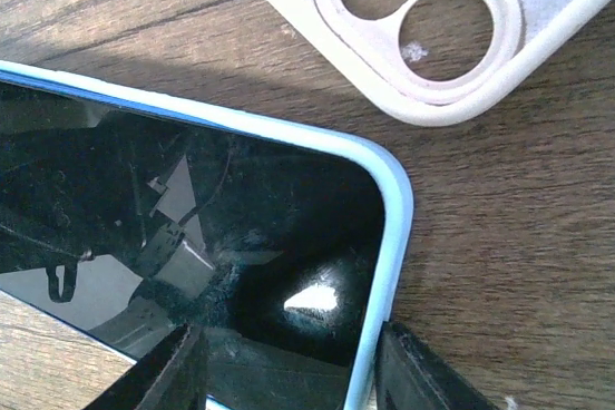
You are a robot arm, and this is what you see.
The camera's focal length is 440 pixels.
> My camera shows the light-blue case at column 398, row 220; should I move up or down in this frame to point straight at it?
up
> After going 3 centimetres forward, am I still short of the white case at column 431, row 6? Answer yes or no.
no
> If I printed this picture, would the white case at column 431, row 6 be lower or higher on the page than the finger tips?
higher
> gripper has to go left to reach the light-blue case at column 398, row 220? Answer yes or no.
no
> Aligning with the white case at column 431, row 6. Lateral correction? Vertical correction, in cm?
2.6 centimetres right, 6.9 centimetres up
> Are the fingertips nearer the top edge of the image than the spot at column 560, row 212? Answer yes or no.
no
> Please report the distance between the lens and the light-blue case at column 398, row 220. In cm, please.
7.9 centimetres
